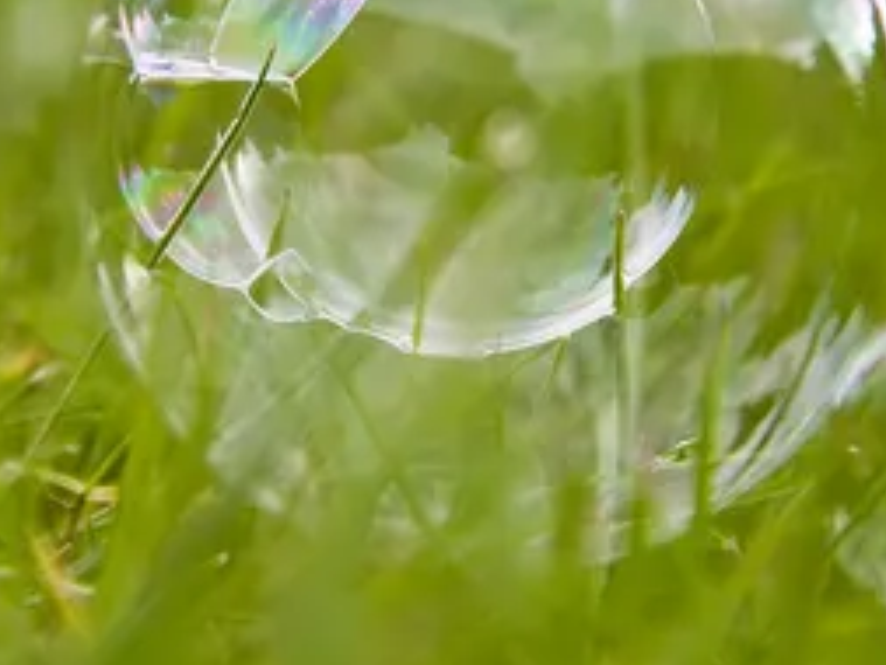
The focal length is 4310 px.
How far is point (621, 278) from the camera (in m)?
0.42
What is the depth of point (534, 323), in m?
0.42
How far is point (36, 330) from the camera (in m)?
0.44
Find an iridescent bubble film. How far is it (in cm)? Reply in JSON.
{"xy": [502, 96], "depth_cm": 42.2}
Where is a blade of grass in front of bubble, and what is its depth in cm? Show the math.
Location: (215, 159)
Edges: (152, 271), (278, 47)
Size in the image = sqrt((278 - 152)^2 + (271 - 47)^2) = 257 px
Actual size ≈ 2.5 cm
Distance = focal length * actual size / size in the image = 4310 * 2.5 / 257 = 41.9 cm
